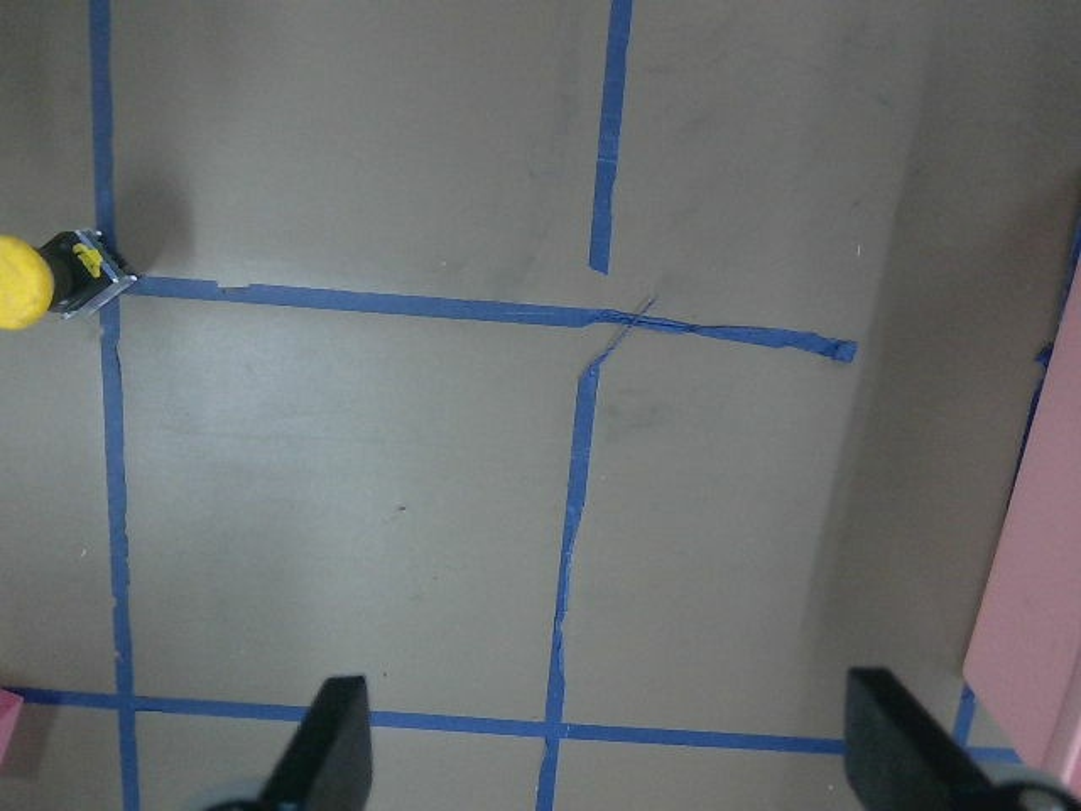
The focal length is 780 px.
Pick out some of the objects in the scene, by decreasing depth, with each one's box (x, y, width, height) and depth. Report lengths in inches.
1. blue tape: [566, 723, 279, 32], 17.7 in
2. blue tape: [953, 684, 23, 63], 17.6 in
3. blue tape: [372, 711, 175, 27], 17.6 in
4. blue tape: [133, 696, 174, 25], 17.5 in
5. blue tape: [5, 686, 115, 24], 17.3 in
6. pink box: [0, 689, 24, 75], 16.9 in
7. blue tape: [535, 314, 110, 497], 15.9 in
8. blue tape: [100, 299, 40, 512], 15.5 in
9. blue tape: [128, 277, 730, 86], 15.4 in
10. pink box: [964, 277, 117, 515], 15.2 in
11. blue tape: [589, 0, 44, 274], 15.0 in
12. blue tape: [90, 0, 27, 247], 14.5 in
13. yellow and black tool: [0, 230, 137, 99], 13.6 in

